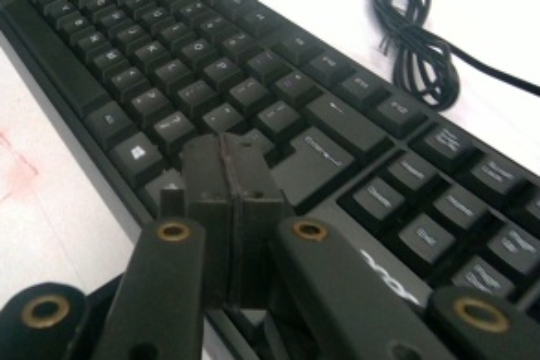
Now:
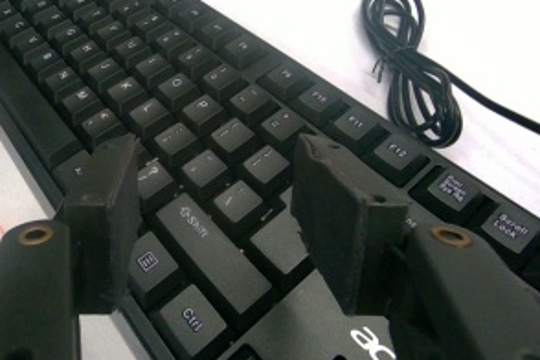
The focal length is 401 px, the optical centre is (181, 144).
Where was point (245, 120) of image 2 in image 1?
[260, 79]
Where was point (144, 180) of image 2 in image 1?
[167, 127]
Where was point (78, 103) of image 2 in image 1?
[107, 62]
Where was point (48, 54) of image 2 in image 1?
[79, 20]
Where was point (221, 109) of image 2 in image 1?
[239, 70]
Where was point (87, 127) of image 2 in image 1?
[116, 82]
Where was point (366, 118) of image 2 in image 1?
[371, 81]
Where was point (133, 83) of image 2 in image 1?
[158, 46]
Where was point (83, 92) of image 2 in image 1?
[112, 53]
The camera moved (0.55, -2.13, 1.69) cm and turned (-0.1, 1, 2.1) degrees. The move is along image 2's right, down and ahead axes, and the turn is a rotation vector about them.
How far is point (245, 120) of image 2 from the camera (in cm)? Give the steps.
In image 1: (260, 79)
Lens distortion: small
Corrected for the turn = (260, 79) rotated by (0.1, -1, -2.1) degrees = (250, 76)
Parallax in y = 76 - 120 = -44 px
Pixels from centre = 76 - 144 = -68 px
Depth = (focal length · move down - pixels from centre · move ahead) / parallax = (401 · (-2.13) - (-68) · 1.69) / (-44) = (-854.13 - (-114.92)) / (-44) = -739.21 / (-44) = 16.8 cm
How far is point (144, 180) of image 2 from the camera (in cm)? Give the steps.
In image 1: (167, 127)
Lens distortion: small
Corrected for the turn = (167, 127) rotated by (0.1, -1, -2.1) degrees = (159, 127)
Parallax in y = 127 - 180 = -53 px
Pixels from centre = 127 - 144 = -17 px
Depth = (focal length · move down - pixels from centre · move ahead) / parallax = (401 · (-2.13) - (-17) · 1.69) / (-53) = (-854.13 - (-28.73)) / (-53) = -825.4 / (-53) = 15.6 cm
